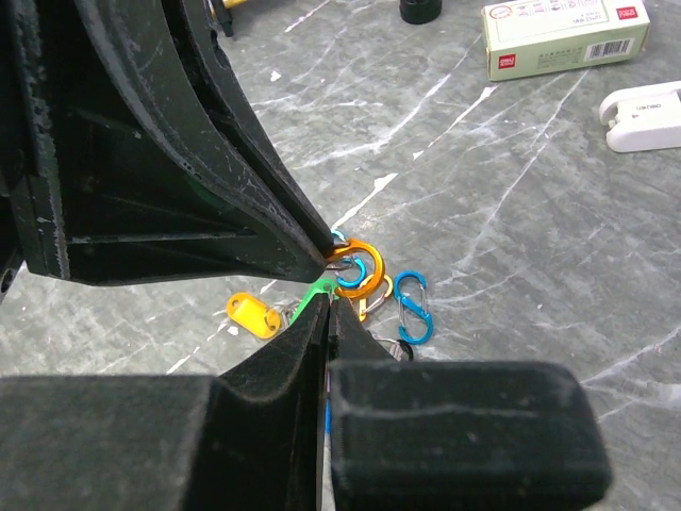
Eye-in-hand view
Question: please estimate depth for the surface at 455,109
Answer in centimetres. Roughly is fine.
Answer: 35 cm

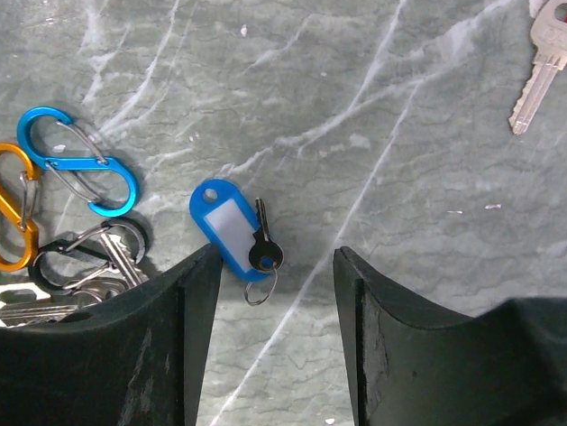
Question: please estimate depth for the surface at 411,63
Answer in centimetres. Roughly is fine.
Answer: 14 cm

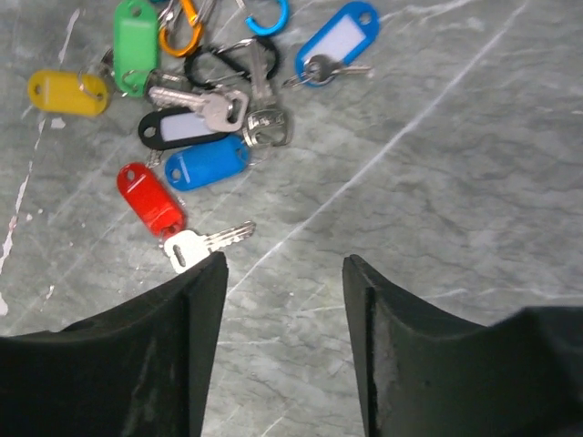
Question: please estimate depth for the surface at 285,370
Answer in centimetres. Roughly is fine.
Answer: 21 cm

